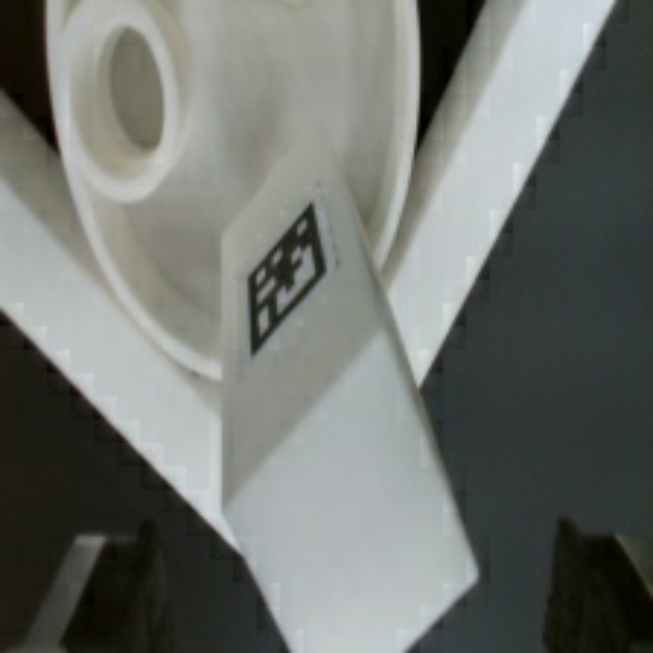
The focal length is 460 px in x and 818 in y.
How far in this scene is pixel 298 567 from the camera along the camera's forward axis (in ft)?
0.27

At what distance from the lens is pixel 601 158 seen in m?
0.17

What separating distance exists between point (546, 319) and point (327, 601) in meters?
0.13

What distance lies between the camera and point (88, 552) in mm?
76

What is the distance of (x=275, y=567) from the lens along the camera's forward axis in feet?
0.27

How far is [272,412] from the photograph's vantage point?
8.3cm

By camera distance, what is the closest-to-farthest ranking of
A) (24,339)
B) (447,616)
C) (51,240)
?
1. (51,240)
2. (24,339)
3. (447,616)

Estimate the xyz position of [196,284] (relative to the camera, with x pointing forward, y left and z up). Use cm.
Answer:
(15.3, 4.5, 0.7)

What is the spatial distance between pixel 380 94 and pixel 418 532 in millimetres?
87

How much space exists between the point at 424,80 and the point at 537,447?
0.10 m

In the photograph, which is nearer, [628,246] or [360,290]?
[360,290]

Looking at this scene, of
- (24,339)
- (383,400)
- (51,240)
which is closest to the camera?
(383,400)

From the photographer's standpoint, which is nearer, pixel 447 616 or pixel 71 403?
pixel 71 403

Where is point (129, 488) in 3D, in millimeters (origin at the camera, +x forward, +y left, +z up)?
(179, 78, -36)

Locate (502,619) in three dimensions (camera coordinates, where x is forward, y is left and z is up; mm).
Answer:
(203, -75, -74)

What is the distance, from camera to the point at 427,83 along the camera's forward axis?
0.15m

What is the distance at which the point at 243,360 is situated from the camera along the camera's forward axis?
0.318 feet

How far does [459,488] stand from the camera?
0.19m

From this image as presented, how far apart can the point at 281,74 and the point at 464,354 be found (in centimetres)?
9.0

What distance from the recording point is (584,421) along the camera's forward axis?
18.6cm

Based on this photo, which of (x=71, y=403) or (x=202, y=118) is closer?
(x=202, y=118)

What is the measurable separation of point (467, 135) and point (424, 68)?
29mm

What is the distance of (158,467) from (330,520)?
84 mm
